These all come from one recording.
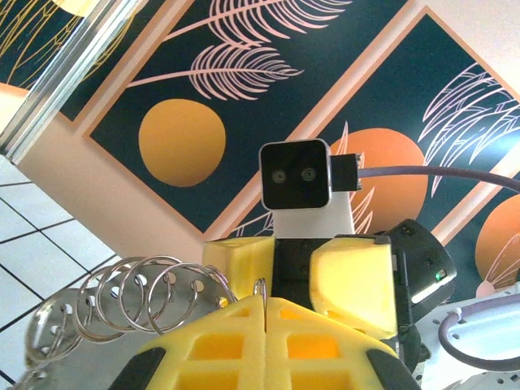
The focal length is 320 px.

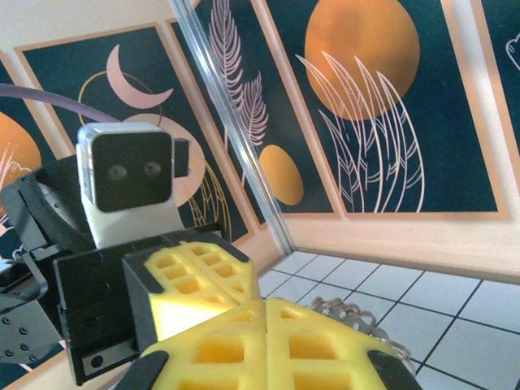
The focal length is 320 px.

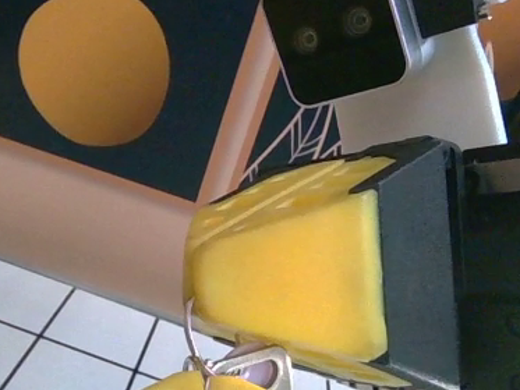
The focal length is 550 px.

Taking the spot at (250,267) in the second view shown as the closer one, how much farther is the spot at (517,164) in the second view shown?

Just about 28.9 cm.

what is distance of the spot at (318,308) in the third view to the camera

I'd estimate 10.8 cm.

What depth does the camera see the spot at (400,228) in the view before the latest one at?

Looks like 64.7 cm.

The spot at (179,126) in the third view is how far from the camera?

Somewhere near 62.3 cm.

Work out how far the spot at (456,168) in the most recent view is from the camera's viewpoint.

Close to 14.8 cm.

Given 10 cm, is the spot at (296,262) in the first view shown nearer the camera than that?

No

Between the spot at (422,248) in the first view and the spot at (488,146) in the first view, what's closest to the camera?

The spot at (422,248) in the first view is closest.

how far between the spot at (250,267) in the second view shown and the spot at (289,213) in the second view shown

The distance is about 78.7 cm.

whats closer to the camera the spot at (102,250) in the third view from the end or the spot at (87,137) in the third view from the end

It looks like the spot at (102,250) in the third view from the end is nearer.

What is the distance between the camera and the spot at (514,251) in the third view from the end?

Approximately 66.1 cm.

